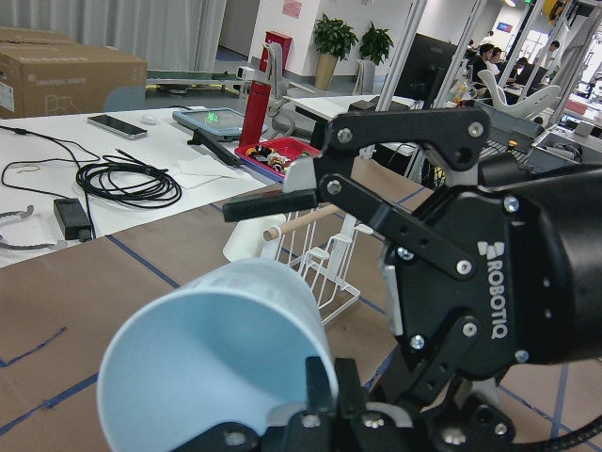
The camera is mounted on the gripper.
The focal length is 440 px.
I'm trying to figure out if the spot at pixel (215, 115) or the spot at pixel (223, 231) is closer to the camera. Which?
The spot at pixel (223, 231).
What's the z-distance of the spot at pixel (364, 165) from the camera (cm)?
139.3 cm.
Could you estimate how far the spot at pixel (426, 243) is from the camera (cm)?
16.3 cm.
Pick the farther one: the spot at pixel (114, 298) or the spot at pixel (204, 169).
The spot at pixel (204, 169).
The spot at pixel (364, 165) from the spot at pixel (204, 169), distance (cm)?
50.2 cm.
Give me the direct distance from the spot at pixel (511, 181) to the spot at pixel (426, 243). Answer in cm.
5.0 cm.
